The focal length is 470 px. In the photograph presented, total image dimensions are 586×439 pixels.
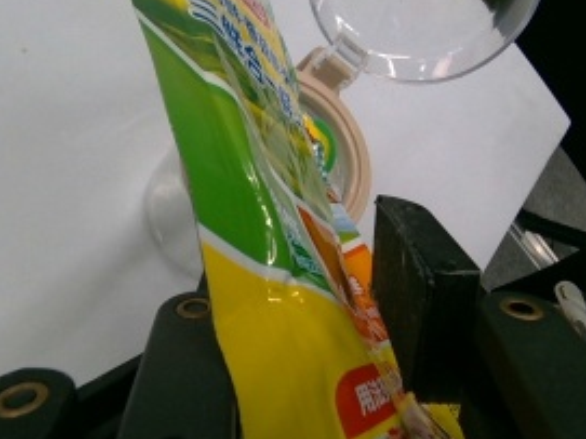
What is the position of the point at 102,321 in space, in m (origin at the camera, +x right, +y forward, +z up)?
(-0.093, 0.224, -0.049)

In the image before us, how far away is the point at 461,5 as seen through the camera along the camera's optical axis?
177mm

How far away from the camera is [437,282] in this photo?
7.6 cm

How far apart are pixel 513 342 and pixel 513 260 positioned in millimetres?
1398

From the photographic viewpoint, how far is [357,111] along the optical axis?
33.4 cm

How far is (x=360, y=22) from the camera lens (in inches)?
7.44

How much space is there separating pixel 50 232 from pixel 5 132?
0.053 meters

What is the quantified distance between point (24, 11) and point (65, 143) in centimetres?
7.4

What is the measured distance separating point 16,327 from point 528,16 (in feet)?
0.791

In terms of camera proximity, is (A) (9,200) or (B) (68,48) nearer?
(A) (9,200)

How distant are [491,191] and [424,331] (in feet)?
1.092

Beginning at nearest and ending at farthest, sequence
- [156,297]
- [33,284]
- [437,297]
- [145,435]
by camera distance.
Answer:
[145,435] → [437,297] → [33,284] → [156,297]

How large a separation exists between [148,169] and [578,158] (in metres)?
1.286

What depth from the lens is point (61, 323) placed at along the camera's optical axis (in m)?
0.215

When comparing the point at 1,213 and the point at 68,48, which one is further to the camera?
the point at 68,48

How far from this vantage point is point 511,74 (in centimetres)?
42.7

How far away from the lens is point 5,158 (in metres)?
0.221

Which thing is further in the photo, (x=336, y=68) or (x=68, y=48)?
(x=68, y=48)

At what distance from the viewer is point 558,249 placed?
4.634ft

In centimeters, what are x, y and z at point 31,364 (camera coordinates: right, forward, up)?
(-11.8, 20.6, -6.5)

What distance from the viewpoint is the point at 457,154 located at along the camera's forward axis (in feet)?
1.215

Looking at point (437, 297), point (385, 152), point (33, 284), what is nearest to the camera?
point (437, 297)

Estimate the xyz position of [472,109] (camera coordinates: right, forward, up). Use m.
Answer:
(0.147, 0.391, 0.091)
